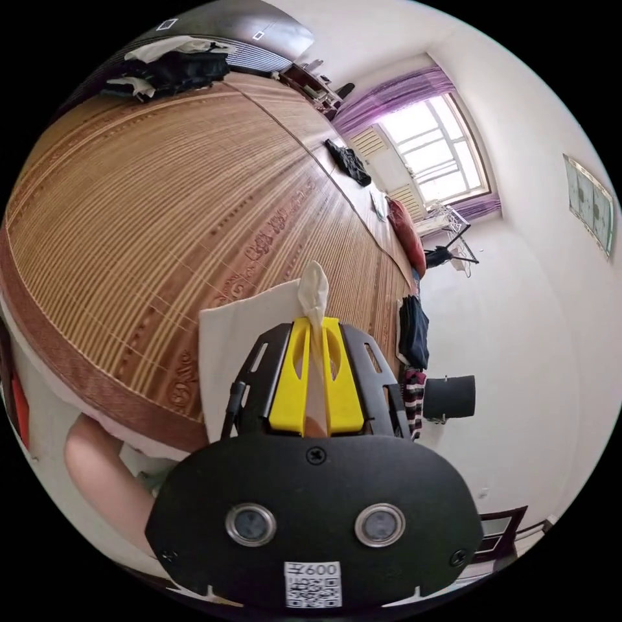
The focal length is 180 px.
The spot at pixel (407, 311) is how far from the camera?
A) 8.1 inches
B) 36.7 inches
C) 17.2 inches

B

Need depth of the spot at pixel (359, 417) from the camera.
A) 1.3 inches
B) 2.5 inches

B

Tell me how far into the scene the spot at pixel (149, 341) sits, measured from the camera.
A) 5.0 inches
B) 9.5 inches
C) 2.6 inches

B

Estimate the real-world distance between the spot at pixel (395, 353) and the spot at pixel (149, 341).
A) 72.6 inches
B) 38.0 inches
C) 19.8 inches

B

Quick one: the spot at pixel (395, 353) or the spot at pixel (170, 428), which is farther out from the camera?
A) the spot at pixel (395, 353)
B) the spot at pixel (170, 428)

A

What's the range from the camera to the spot at pixel (386, 265)?
A) 28.0 inches
B) 42.0 inches

B

How much distance separates the camera from the spot at pixel (461, 302)?
A) 109.8 inches
B) 55.9 inches

A

How far is the spot at pixel (170, 428) away from the spot at pixel (386, 265)?
A) 25.4 inches
B) 48.0 inches

B

